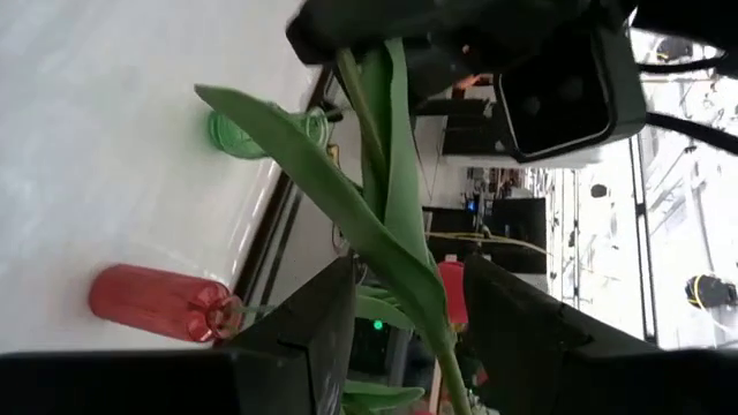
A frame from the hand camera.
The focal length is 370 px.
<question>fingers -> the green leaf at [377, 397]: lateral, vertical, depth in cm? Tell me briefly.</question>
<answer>About 0.9 centimeters left, 13.8 centimeters down and 8.2 centimeters forward.</answer>
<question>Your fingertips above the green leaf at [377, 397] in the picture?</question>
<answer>Yes.</answer>
